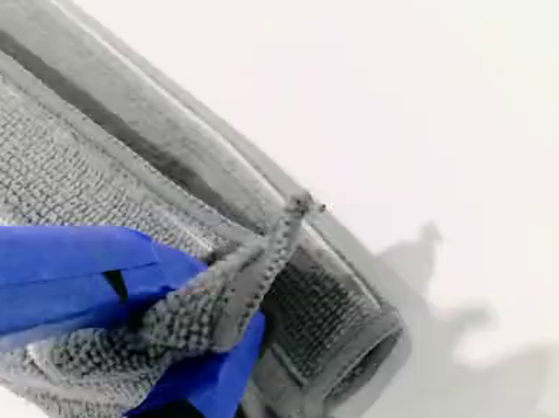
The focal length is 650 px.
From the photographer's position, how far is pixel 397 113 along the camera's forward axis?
0.495 ft

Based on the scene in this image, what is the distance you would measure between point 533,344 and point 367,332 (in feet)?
0.125

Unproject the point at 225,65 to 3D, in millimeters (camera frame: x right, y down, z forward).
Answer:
(-13, -36, 167)

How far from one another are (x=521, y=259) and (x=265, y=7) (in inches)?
3.34

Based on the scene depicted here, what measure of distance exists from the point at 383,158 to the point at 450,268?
0.031 m

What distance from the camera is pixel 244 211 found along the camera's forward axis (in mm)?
162

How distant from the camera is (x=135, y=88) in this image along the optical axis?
17.2 centimetres

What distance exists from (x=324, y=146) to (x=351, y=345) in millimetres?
49

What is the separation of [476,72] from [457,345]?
0.208 ft

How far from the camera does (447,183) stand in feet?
0.487

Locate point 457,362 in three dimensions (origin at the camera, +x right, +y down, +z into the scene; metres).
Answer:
(0.043, 0.037, 0.153)

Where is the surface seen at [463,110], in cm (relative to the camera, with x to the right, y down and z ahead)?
(4.1, -2.2, 14.4)

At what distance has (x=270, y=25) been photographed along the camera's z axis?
161 millimetres

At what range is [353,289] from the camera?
0.507ft

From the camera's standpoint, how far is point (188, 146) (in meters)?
0.167

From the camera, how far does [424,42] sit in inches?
5.73

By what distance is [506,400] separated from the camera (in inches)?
5.89

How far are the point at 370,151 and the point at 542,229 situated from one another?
1.70 inches
